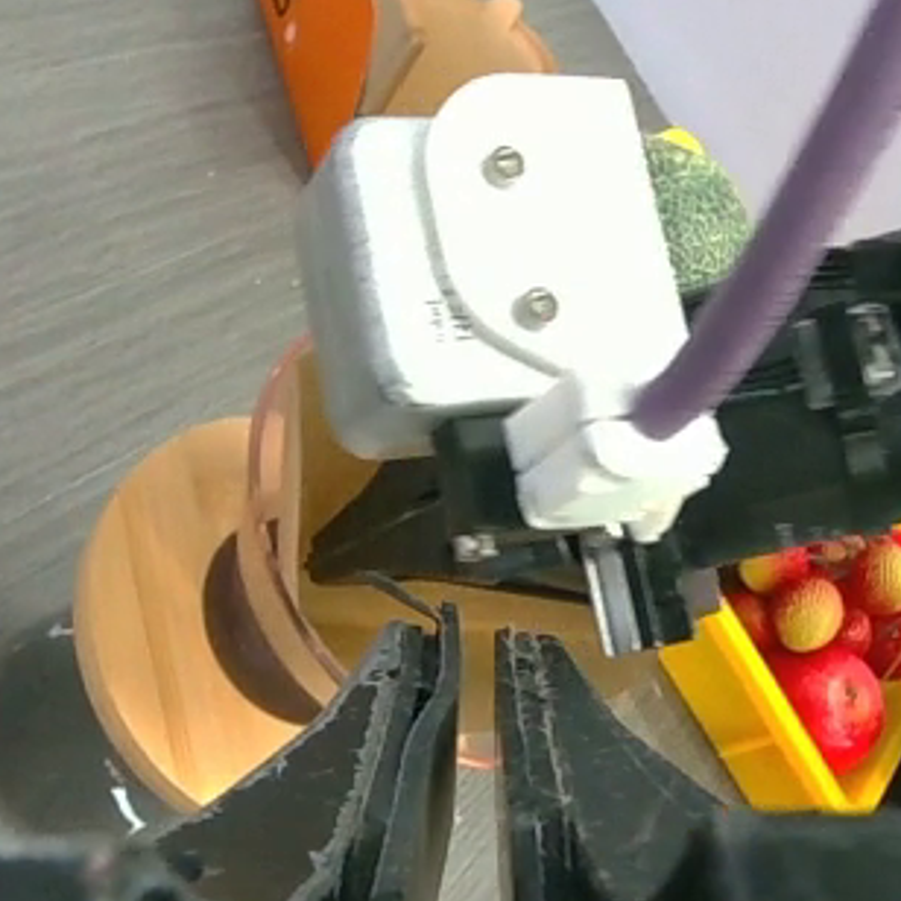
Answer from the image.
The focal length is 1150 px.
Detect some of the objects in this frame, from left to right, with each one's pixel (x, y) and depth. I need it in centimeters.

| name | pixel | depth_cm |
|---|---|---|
| round wooden object | [176, 694] | 27.9 |
| red apple | [808, 612] | 58.7 |

